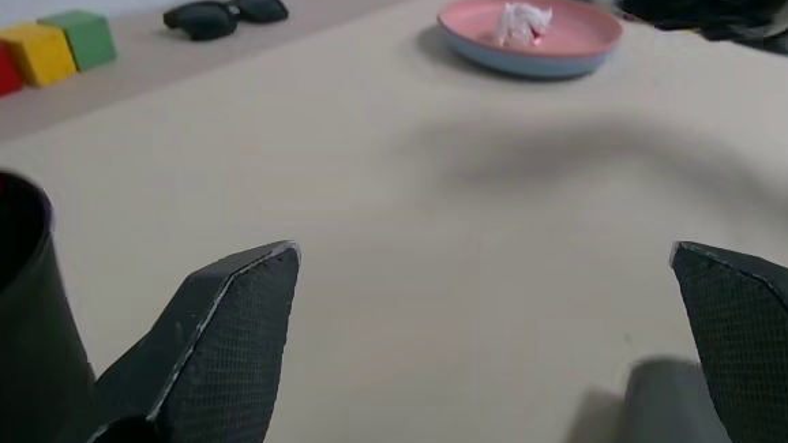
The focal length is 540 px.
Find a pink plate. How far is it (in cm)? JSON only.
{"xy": [582, 32], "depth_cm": 59.1}
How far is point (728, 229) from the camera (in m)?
0.337
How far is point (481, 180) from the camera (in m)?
0.363
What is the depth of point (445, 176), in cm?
36.5
